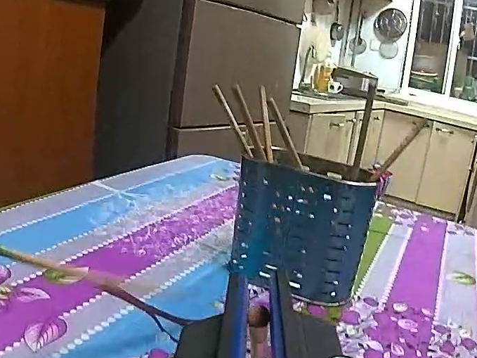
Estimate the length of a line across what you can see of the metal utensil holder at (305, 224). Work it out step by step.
Physical size ≈ 14.1 cm
Opposite edges: (236, 213), (365, 240)
Size in the image = sqrt((365 - 236)^2 + (240 - 213)^2) = 132 px
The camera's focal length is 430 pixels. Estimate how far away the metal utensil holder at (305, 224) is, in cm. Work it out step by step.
Distance = focal length * physical size / size in the image = 430 * 14.1 / 132 = 45.9 cm
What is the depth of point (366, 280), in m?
0.512
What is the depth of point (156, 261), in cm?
48.9
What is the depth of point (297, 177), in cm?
42.2
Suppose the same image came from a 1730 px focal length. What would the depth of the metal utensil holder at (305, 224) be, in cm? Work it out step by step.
Distance = focal length * physical size / size in the image = 1730 * 14.1 / 132 = 184.8 cm
